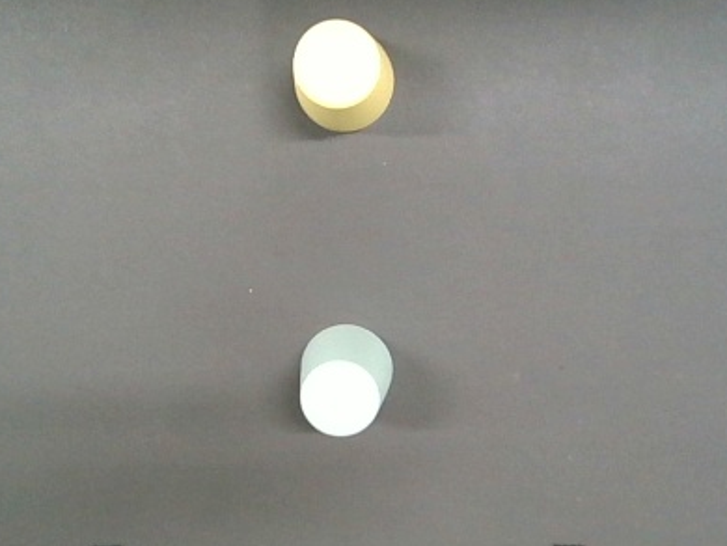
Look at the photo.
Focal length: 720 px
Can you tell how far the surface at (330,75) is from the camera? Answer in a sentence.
The camera sees the surface at (330,75) at a depth of 475 mm.
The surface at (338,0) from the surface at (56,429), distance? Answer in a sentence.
The 3D distance between the surface at (338,0) and the surface at (56,429) comes to 419 mm.
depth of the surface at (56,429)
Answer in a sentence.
The camera sees the surface at (56,429) at a depth of 607 mm.
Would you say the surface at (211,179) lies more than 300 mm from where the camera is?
Yes.
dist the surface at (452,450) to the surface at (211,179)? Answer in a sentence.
Measured in 3D, the distance from the surface at (452,450) to the surface at (211,179) is 296 mm.
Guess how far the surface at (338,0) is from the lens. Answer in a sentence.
The camera is separated from the surface at (338,0) by 558 mm.
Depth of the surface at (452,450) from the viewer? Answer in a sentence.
Judging by eye, the surface at (452,450) is 599 mm from the camera.
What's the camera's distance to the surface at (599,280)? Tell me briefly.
The surface at (599,280) sits 576 mm from the camera.
